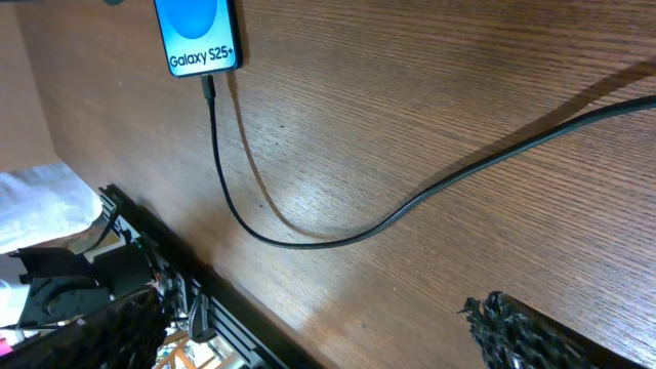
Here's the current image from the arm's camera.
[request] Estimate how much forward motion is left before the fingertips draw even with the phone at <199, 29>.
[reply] About 22.4cm.
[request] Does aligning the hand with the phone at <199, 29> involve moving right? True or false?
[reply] False.
